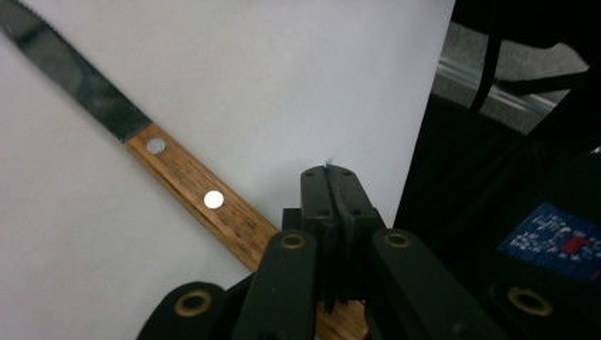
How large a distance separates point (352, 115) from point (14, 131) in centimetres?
12.4

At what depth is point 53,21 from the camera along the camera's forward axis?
0.412 feet

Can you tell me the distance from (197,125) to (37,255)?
6.4 centimetres

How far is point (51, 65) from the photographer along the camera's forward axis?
0.114m

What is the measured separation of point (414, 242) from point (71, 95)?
0.125 meters

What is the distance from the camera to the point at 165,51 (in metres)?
0.129

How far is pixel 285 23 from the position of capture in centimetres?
14.9

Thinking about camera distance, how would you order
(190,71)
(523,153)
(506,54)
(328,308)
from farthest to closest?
(506,54)
(523,153)
(190,71)
(328,308)

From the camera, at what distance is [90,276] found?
9.1 cm

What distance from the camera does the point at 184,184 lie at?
96 millimetres

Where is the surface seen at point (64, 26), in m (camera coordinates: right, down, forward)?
(-0.097, -0.059, 0.126)

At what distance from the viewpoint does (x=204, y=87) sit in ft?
0.411

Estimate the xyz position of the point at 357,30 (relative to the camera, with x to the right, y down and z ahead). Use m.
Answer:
(0.030, -0.071, 0.156)

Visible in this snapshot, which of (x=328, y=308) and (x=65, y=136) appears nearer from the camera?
(x=328, y=308)

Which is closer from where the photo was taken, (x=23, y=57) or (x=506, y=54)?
(x=23, y=57)

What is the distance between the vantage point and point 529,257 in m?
0.155

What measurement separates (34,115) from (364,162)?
0.403 ft
